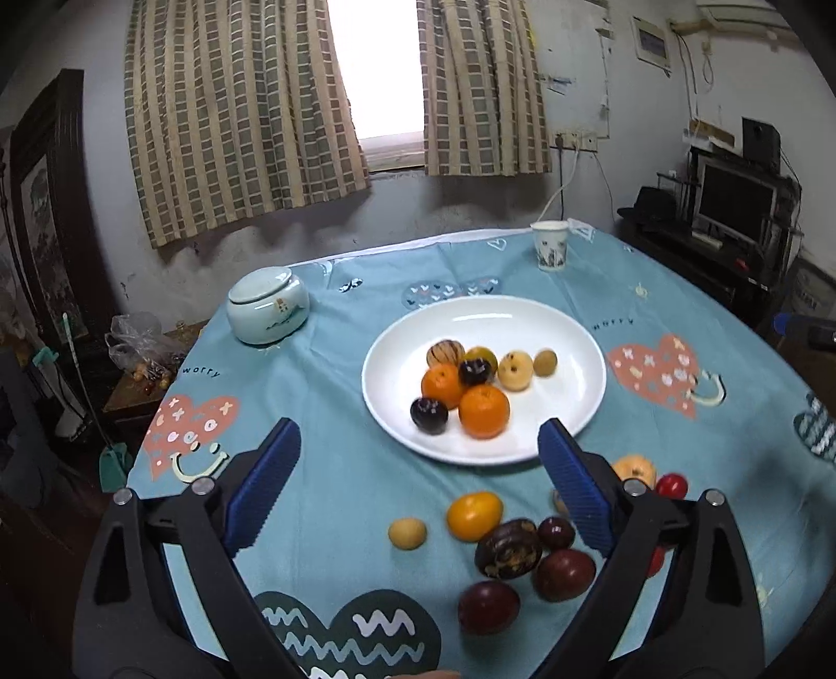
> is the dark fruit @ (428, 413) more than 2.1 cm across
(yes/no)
yes
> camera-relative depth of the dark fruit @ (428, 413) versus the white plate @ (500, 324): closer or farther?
closer
